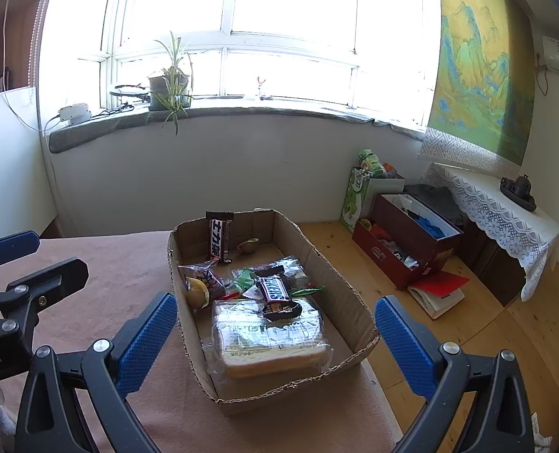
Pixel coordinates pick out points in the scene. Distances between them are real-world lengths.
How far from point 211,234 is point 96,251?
0.233 meters

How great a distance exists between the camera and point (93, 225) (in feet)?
2.327

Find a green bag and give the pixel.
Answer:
(355, 200)

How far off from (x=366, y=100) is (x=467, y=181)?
3.391ft

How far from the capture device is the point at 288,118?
726 millimetres

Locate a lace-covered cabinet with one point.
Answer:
[499,219]

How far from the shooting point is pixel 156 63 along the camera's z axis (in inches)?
41.20

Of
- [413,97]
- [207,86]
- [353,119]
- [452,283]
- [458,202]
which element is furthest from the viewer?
[413,97]

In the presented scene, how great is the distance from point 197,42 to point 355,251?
1403mm

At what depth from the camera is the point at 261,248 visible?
38.9 cm

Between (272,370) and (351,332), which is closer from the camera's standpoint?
(272,370)

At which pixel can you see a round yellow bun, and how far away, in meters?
[198, 291], 0.257 meters

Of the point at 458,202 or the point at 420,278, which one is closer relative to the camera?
the point at 420,278

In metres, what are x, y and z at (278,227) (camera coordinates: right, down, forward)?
(-0.002, 0.001, 0.379)

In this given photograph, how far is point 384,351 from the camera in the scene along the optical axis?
1.585 ft

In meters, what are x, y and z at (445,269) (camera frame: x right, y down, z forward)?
(0.646, 0.165, 0.757)

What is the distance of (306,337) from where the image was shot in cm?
20.8

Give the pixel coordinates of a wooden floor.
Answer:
[479, 344]

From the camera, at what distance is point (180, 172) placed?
723mm

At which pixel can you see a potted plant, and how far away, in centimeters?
(170, 85), 49.9 centimeters

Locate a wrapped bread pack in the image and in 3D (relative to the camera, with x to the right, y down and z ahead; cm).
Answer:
(269, 340), at (-0.9, 10.7, 20.7)

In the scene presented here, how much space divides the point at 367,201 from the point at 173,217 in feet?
2.309

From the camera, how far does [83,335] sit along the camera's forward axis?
8.09 inches
